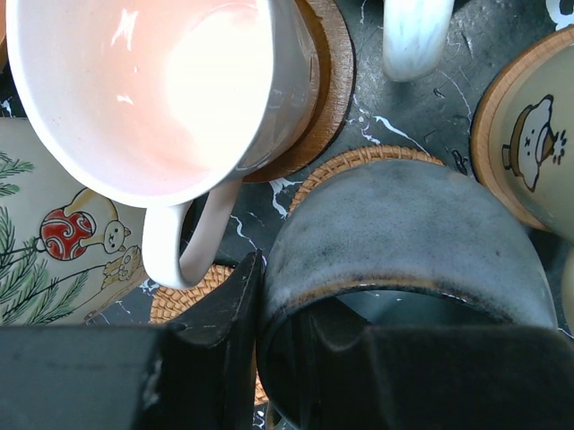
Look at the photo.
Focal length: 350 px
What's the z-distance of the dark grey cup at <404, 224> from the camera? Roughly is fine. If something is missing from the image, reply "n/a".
9 cm

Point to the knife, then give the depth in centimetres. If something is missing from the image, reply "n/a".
n/a

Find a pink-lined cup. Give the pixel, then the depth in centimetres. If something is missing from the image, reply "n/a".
<152, 81>, 15 cm

